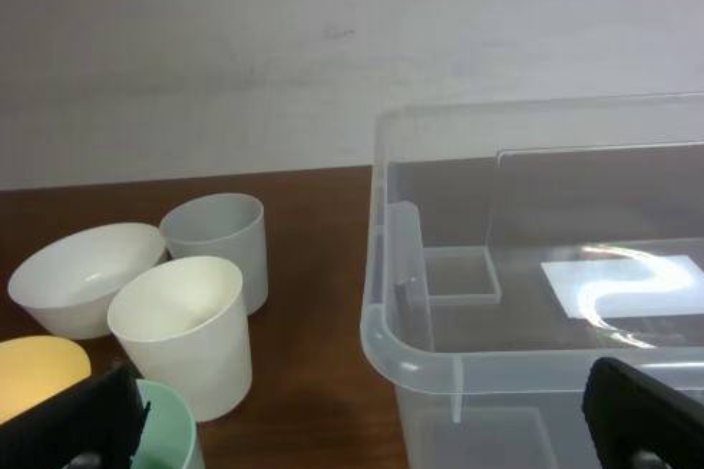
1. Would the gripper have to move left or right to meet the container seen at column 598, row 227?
right
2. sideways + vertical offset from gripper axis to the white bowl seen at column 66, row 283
left: 10.3 inches and down: 6.0 inches
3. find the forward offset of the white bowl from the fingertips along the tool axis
10.4 inches
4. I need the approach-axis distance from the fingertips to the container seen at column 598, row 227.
11.4 inches
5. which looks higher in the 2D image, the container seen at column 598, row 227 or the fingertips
the container seen at column 598, row 227
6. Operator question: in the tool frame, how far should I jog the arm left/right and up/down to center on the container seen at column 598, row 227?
right: 7.8 inches and down: 4.3 inches
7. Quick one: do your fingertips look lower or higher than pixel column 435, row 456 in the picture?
higher
